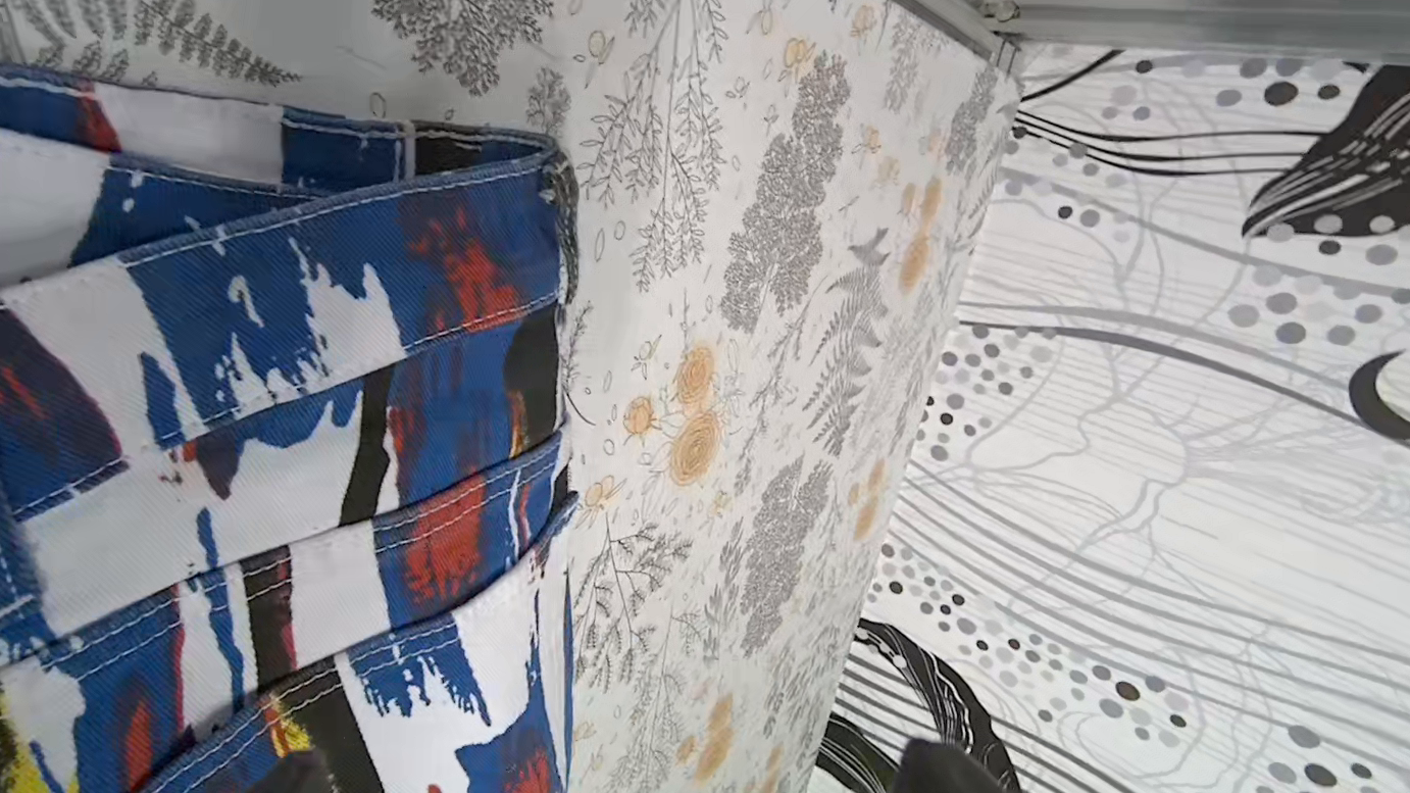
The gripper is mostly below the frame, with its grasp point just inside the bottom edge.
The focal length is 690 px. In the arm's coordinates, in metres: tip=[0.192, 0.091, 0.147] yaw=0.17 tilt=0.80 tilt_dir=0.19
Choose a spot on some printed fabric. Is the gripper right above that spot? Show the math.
Printed fabric: pixel (147, 456)
Where the gripper would land: (282, 464)
Error right in the image ≈ -0.024 m
Error up in the image ≈ 0.011 m
Image right, in the arm's axes = (cos(yaw), sin(yaw)) = (cos(0.17), sin(0.17)) = (0.986, 0.169)
Image up, in the arm's axes = (-sin(yaw), cos(yaw)) = (-0.169, 0.986)
Move = error right × image right + error up × image up = -0.024 × (0.986, 0.169) + 0.011 × (-0.169, 0.986) = (-0.026, 0.007) m
Goal = tip + move = (0.192, 0.091) + (-0.026, 0.007) = (0.166, 0.098) m
Distance to move = √((-0.026)² + 0.007²) = 0.027 m
Lined up (within 0.02 m)? 0.027 ≥ 0.02, so no
